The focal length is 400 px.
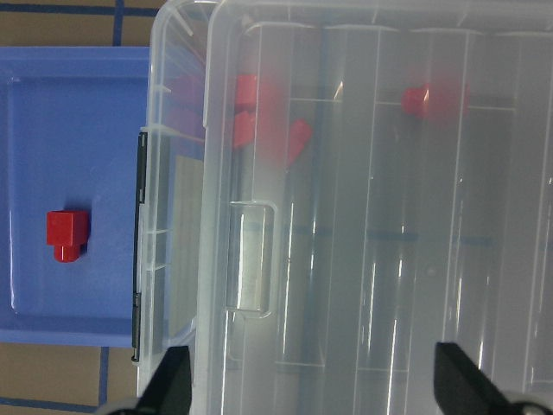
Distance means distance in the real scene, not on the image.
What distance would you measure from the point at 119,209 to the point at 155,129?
21.2cm

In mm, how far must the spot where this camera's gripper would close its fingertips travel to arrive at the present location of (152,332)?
183

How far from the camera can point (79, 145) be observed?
1.548ft

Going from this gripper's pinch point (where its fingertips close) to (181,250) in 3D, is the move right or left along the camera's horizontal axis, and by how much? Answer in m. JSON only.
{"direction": "left", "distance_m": 0.096}

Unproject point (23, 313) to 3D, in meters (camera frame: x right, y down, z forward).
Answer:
(-0.310, 0.127, 0.485)

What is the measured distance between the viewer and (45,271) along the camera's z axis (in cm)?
48.3

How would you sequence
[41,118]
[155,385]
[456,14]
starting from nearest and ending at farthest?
[155,385] < [456,14] < [41,118]

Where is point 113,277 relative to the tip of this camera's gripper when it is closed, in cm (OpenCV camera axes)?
(-20.9, 2.4, 31.8)

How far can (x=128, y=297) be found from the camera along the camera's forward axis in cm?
47.7

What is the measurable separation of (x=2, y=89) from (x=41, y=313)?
26.9cm

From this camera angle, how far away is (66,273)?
1.580 ft

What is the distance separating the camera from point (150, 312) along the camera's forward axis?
30.5 centimetres

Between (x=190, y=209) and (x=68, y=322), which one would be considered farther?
(x=68, y=322)

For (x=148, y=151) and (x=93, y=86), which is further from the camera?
(x=93, y=86)

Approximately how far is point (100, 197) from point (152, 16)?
0.219 metres

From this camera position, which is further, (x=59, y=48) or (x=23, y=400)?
(x=23, y=400)

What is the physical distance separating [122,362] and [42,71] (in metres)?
0.354

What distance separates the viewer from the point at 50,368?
1.599 ft

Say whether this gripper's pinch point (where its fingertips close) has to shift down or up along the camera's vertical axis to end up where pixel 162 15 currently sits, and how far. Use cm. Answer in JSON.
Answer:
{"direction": "up", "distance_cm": 19.9}

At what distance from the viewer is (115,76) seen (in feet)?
1.514

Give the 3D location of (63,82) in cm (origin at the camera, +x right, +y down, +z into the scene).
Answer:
(-25.2, -14.8, 46.8)

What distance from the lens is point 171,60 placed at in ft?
1.001

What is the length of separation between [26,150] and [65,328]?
216 mm

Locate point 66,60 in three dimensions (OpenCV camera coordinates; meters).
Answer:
(-0.236, -0.166, 0.444)

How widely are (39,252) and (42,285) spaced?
1.58 inches

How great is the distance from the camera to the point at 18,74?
1.519ft

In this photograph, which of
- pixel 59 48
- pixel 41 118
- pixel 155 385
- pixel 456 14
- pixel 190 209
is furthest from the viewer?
pixel 41 118
